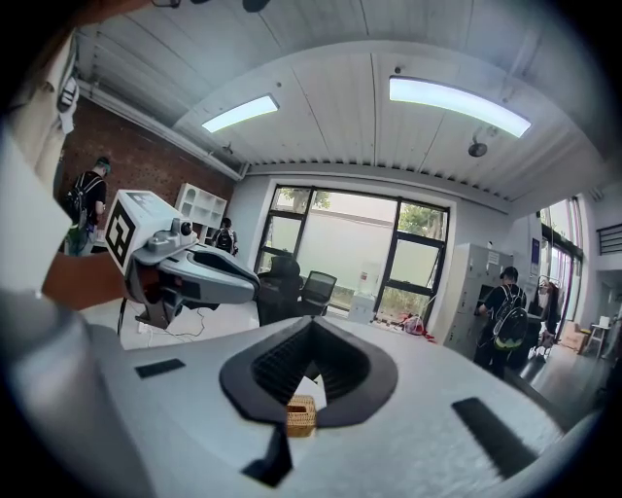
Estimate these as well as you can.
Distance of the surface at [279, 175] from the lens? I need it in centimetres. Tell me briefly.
The surface at [279, 175] sits about 301 centimeters away.
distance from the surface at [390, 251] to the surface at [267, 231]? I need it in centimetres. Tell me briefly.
Approximately 260 centimeters.
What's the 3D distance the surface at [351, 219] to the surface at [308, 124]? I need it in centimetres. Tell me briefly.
Close to 175 centimeters.
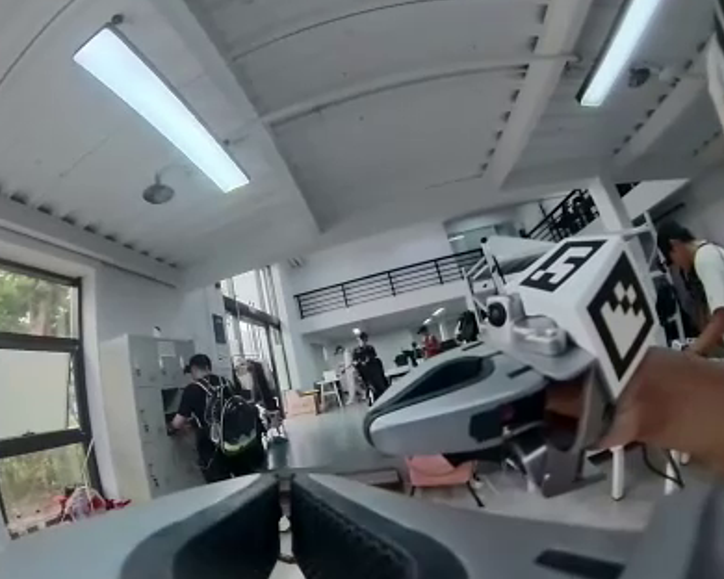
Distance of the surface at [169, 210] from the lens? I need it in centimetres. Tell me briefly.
The surface at [169, 210] sits about 207 centimeters away.
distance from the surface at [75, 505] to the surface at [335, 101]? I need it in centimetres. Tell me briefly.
Approximately 353 centimeters.
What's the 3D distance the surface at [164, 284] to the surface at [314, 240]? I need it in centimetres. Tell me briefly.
Close to 194 centimeters.
